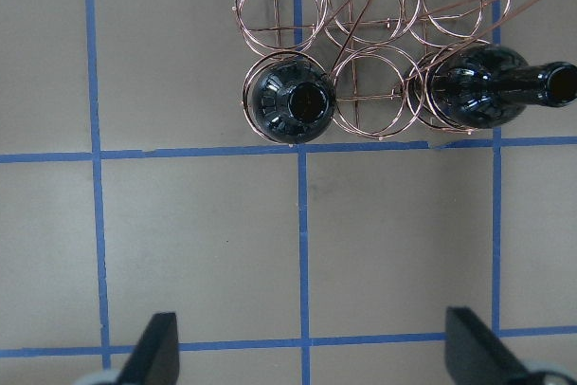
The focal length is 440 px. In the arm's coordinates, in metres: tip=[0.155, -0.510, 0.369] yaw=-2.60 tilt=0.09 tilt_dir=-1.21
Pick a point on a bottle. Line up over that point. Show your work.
Bottle: at (294, 91)
Going straight down, the gripper lands at: (282, 204)
Error right in the picture ≈ 0.002 m
Error up in the picture ≈ 0.098 m
Picture right, in the arm's axes = (cos(yaw), sin(yaw)) = (cos(-2.60), sin(-2.60)) = (-0.857, -0.516)
Picture up, in the arm's axes = (-sin(yaw), cos(yaw)) = (0.516, -0.857)
Move = error right × picture right + error up × picture up = 0.002 × (-0.857, -0.516) + 0.098 × (0.516, -0.857) = (0.049, -0.085) m
Goal = tip + move = (0.155, -0.510) + (0.049, -0.085) = (0.204, -0.595) m
Distance to move = √(0.049² + (-0.085)²) = 0.098 m
Lined up to begin with (within 0.02 m)? 0.098 ≥ 0.02, so no
